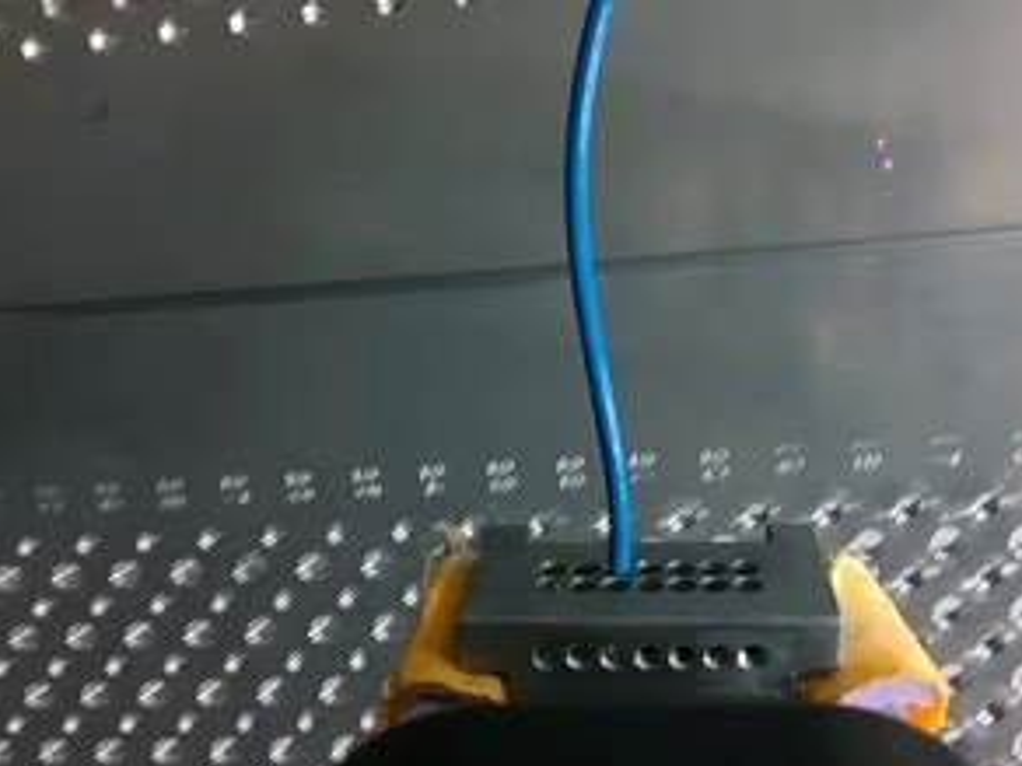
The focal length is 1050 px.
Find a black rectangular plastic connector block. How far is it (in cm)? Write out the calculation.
Location: (712, 627)
Endpoints: (463, 613), (838, 613)
Apparent size = 838 − 463 = 375 px
Physical size ≈ 3.9 cm
Distance = focal length × physical size / apparent size = 1050 × 3.9 / 375 = 10.9 cm
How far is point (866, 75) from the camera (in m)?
0.25
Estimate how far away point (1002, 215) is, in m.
0.26
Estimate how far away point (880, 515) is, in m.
0.28
